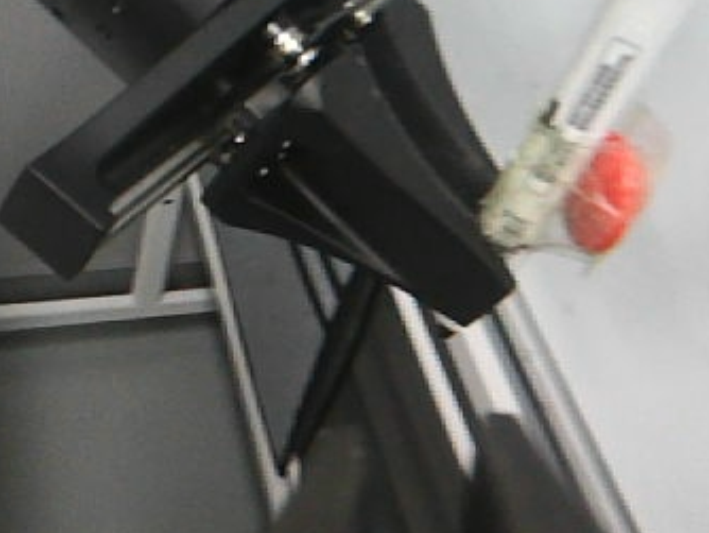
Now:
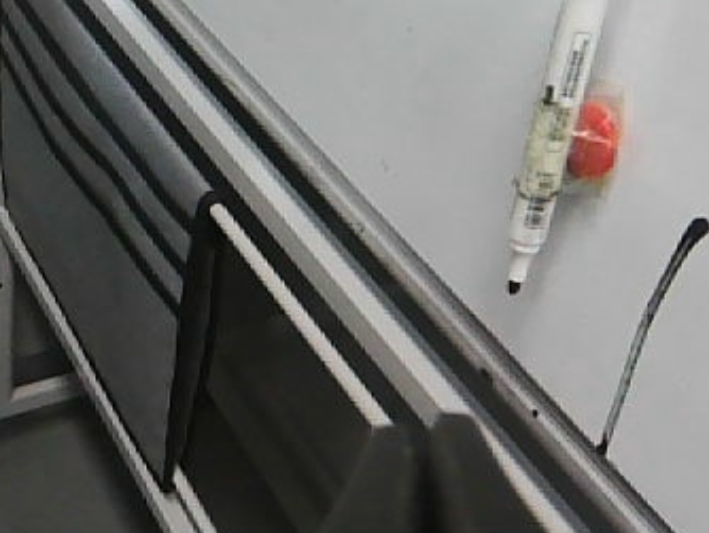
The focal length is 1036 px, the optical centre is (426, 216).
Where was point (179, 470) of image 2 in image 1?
[298, 457]
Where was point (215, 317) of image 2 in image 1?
[360, 341]
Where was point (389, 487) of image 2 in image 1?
on the gripper
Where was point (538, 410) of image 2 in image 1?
out of view
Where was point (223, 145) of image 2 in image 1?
hidden
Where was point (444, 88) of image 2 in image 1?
[654, 263]
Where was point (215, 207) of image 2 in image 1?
hidden
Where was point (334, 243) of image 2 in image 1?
[495, 343]
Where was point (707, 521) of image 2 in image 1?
out of view
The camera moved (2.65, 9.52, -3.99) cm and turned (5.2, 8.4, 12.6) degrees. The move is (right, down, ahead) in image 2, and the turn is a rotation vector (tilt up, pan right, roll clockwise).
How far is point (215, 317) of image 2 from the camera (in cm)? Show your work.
Match in image 1: (360, 341)
Lens distortion: small
Without the rotation = (360, 341) rotated by (-5.2, -8.4, -12.6) degrees = (245, 469)
Shift in y = 469 - 317 = 152 px
Pixels from centre = 469 - 216 = 253 px
Depth = (focal length · move down - pixels from centre · move ahead) / shift = (1036 · 9.52 - 253 · (-3.99)) / 152 = (9862.72 - (-1009.47)) / 152 = 10872.19 / 152 = 71.5 cm
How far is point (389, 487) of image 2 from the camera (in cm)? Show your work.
Match in image 1: it moves with the camera, so can't triangulate
Depth ≈ 9.4 cm
